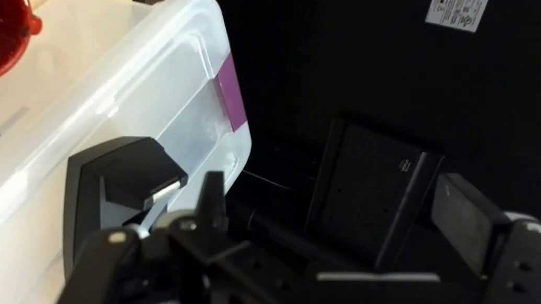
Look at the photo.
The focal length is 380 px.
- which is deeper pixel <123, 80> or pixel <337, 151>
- pixel <337, 151>
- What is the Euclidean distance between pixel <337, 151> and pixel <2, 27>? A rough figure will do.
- around 59 centimetres
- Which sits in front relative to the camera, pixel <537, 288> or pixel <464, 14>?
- pixel <537, 288>
